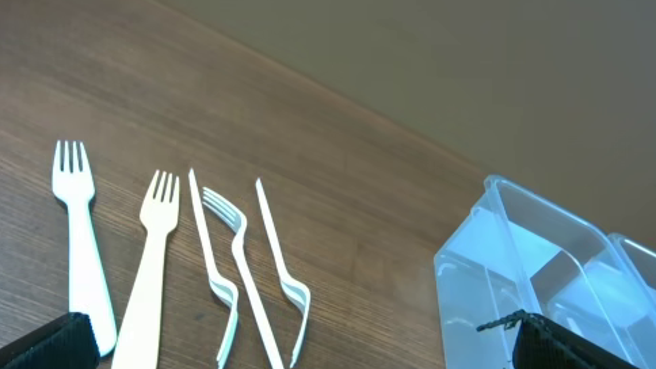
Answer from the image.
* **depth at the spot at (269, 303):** 0.30 metres
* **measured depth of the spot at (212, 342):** 0.26 metres
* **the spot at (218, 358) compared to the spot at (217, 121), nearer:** the spot at (218, 358)
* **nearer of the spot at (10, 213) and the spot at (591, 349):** the spot at (591, 349)
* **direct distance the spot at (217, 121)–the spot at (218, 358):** 0.24 metres
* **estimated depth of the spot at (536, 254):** 0.42 metres
